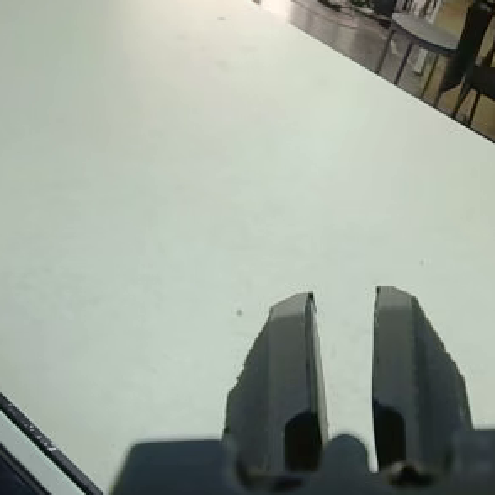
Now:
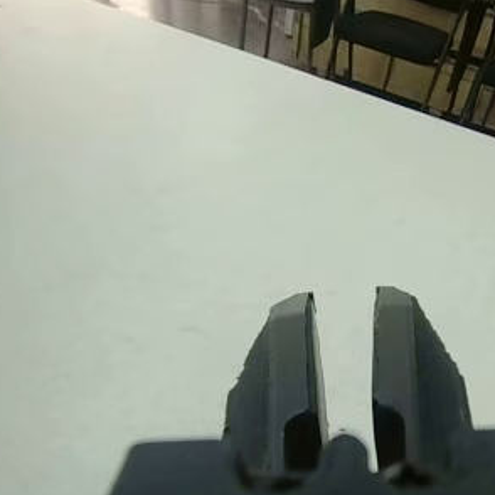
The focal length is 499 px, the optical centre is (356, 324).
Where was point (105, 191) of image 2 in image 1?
[324, 233]
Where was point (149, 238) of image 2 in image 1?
[365, 292]
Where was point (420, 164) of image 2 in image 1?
out of view
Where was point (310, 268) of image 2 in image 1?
out of view
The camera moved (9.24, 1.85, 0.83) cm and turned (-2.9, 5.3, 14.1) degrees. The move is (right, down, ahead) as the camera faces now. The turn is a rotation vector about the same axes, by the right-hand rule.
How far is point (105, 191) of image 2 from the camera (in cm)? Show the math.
Match in image 1: (324, 233)
Lens distortion: small
With the camera's turn undone = (324, 233) rotated by (2.9, -5.3, -14.1) degrees = (252, 222)
Parallax in x = 252 − 105 = 147 px
Pixels from centre = 252 − 356 = -104 px
Depth = (focal length × move right − pixels from centre × move ahead) / parallax = (499 × 9.24 − (-104) × 0.83) / 147 = (4610.76 − (-86.32)) / 147 = 4697.08 / 147 = 32.0 cm
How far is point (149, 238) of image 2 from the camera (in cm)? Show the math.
Match in image 1: (365, 292)
Lens distortion: small
With the camera's turn undone = (365, 292) rotated by (2.9, -5.3, -14.1) degrees = (308, 271)
Parallax in x = 308 − 149 = 159 px
Pixels from centre = 308 − 356 = -48 px
Depth = (focal length × move right − pixels from centre × move ahead) / parallax = (499 × 9.24 − (-48) × 0.83) / 159 = (4610.76 − (-39.84)) / 159 = 4650.6 / 159 = 29.2 cm
